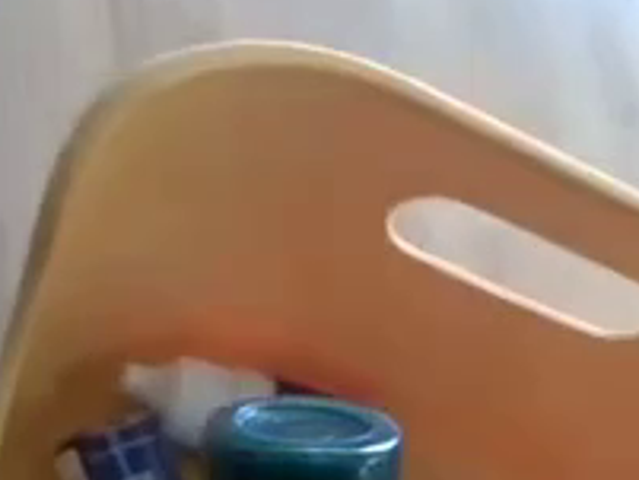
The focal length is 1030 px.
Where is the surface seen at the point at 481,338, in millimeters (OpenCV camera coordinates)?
(26, 16, 171)

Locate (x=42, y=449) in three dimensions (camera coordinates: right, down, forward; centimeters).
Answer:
(-4.6, 3.4, 16.4)

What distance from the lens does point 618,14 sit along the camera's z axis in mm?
292

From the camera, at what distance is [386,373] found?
0.18 meters

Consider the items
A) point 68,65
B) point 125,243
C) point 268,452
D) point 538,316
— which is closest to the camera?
point 268,452

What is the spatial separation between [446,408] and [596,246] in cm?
4.9

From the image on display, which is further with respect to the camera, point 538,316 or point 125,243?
point 538,316

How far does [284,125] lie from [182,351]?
56mm

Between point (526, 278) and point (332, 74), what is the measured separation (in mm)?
126

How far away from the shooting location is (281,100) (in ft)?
0.42

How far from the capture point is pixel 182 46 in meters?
0.22

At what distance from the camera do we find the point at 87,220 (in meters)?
0.12

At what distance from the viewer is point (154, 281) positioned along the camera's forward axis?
15.5cm

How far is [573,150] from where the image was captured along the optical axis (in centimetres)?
26.4

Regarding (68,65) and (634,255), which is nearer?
(634,255)

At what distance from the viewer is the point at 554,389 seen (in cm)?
17.8

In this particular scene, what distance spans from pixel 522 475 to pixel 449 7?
0.12 metres

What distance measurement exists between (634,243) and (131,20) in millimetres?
114

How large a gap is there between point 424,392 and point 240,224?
55mm

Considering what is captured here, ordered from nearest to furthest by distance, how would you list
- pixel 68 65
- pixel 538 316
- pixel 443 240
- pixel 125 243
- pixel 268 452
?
pixel 268 452 → pixel 125 243 → pixel 538 316 → pixel 68 65 → pixel 443 240

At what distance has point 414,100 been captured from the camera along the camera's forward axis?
0.13 m

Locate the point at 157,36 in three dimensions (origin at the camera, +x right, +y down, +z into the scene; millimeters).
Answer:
(-34, -41, 217)

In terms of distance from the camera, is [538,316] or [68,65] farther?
[68,65]
